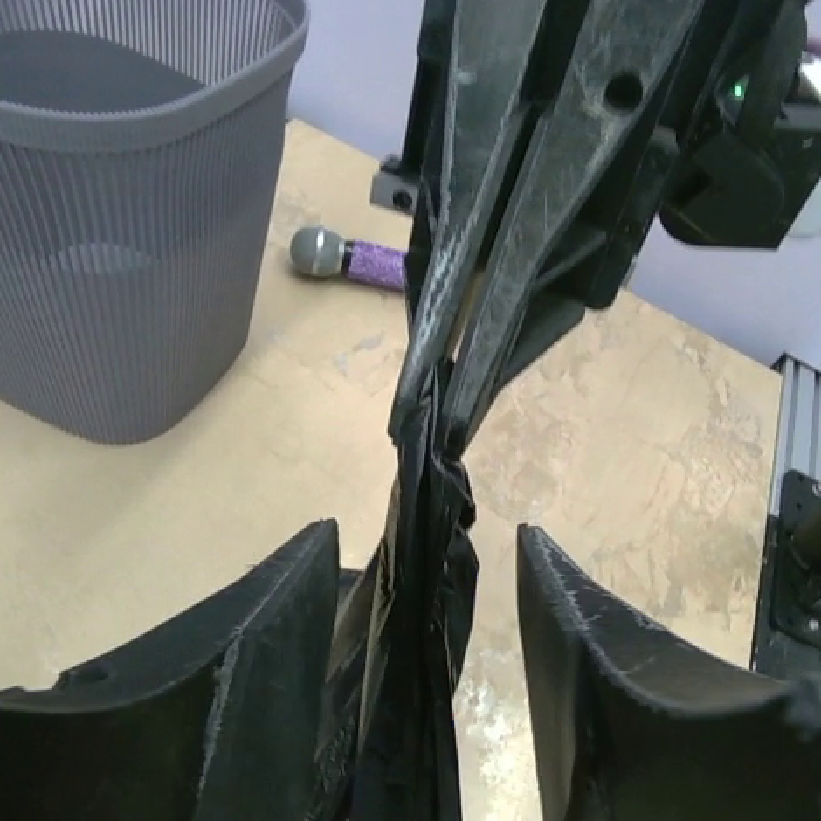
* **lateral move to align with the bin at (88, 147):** Left by 164 mm.
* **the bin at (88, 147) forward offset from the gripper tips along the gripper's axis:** 225 mm.
